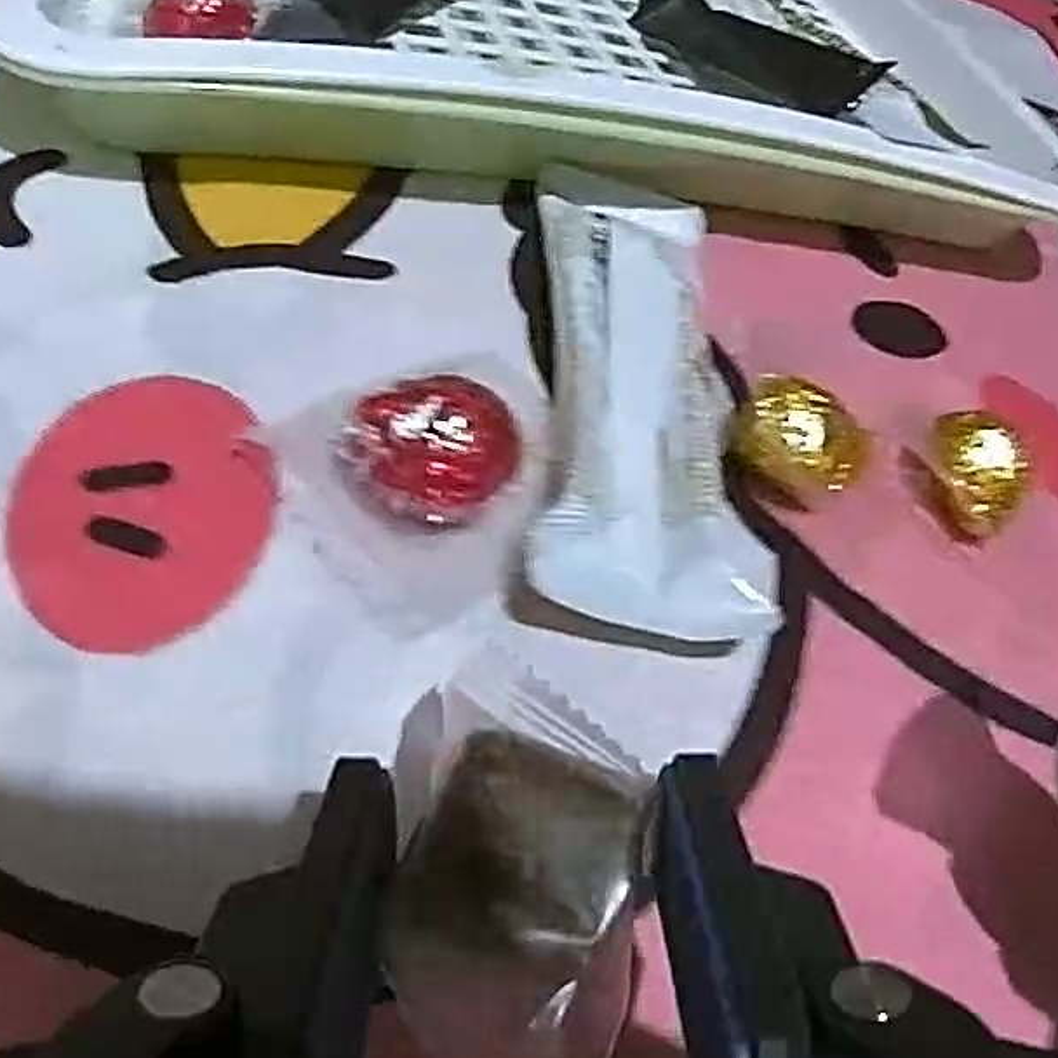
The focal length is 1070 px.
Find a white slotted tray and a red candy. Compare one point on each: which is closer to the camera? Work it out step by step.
White slotted tray: pixel (531, 72), depth ≈ 21.7 cm
Red candy: pixel (425, 449), depth ≈ 16.9 cm
Compare the depths: 16.9 < 21.7
Closer: red candy
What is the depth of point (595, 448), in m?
0.194
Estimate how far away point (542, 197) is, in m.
0.246
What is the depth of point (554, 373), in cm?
21.5
